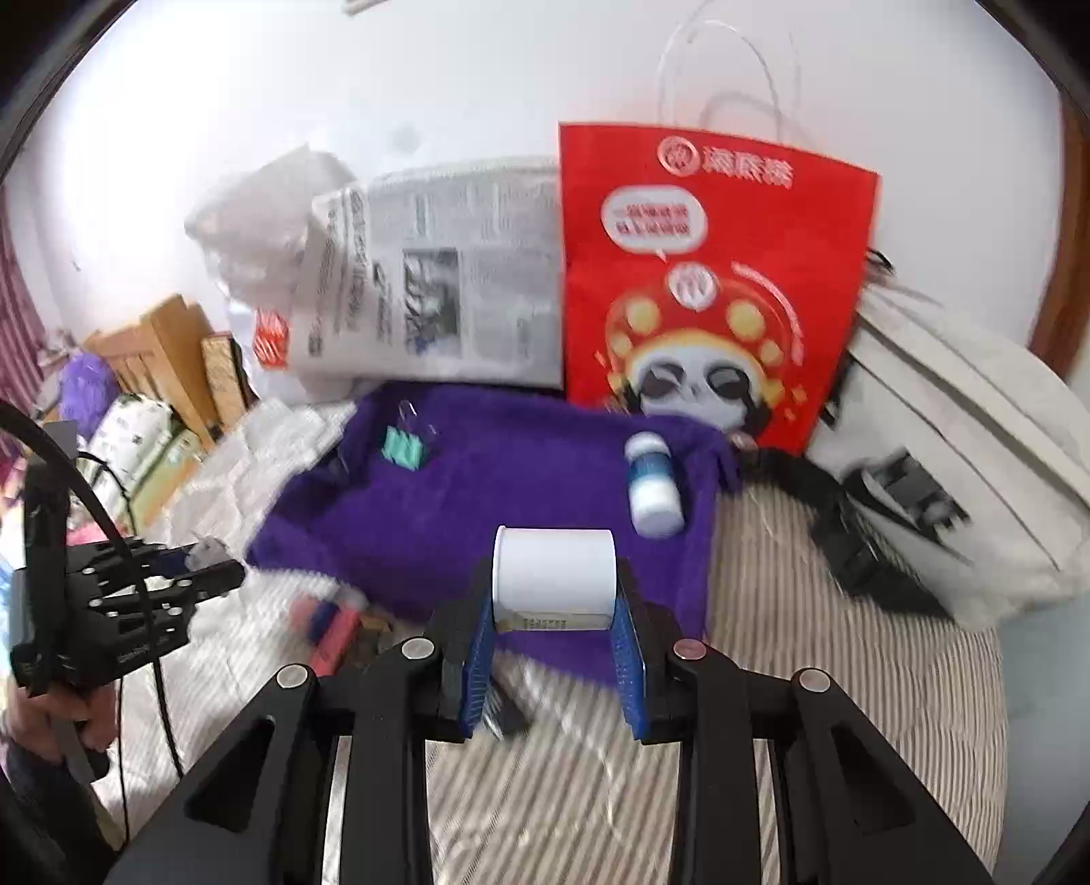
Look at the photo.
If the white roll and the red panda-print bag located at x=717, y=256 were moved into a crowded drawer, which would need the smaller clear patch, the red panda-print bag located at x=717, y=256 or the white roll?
the white roll
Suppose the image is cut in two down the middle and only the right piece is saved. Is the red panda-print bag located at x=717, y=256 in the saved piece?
yes
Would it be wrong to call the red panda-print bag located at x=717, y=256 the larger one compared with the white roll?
no
